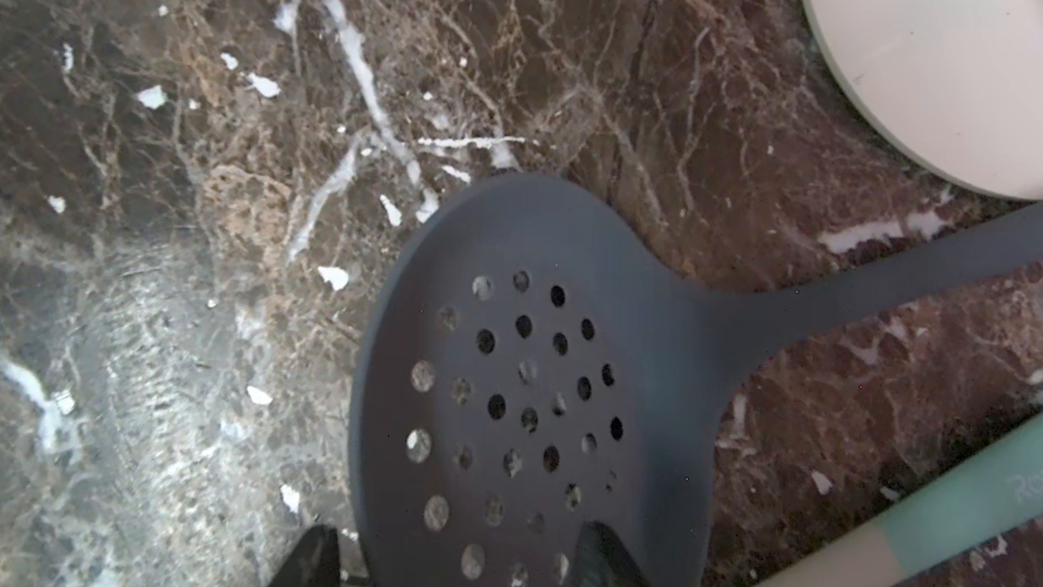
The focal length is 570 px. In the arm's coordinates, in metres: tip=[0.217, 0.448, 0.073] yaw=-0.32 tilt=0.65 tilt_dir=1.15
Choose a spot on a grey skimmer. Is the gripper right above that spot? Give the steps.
Grey skimmer: pixel (512, 408)
Spot straight below the gripper: (450, 530)
Offset right in the image ≈ 0.014 m
Offset up in the image ≈ 0.019 m
Image right, in the arm's axes = (cos(yaw), sin(yaw)) = (cos(-0.32), sin(-0.32)) = (0.949, -0.315)
Image up, in the arm's axes = (-sin(yaw), cos(yaw)) = (0.315, 0.949)
Move = offset right × image right + offset up × image up = 0.014 × (0.949, -0.315) + 0.019 × (0.315, 0.949) = (0.019, 0.014) m
Target = tip + move = (0.217, 0.448) + (0.019, 0.014) = (0.236, 0.462) m
Length of the move = √(0.019² + 0.014²) = 0.024 m
Lined up (within 0.02 m)? 0.024 ≥ 0.02, so no
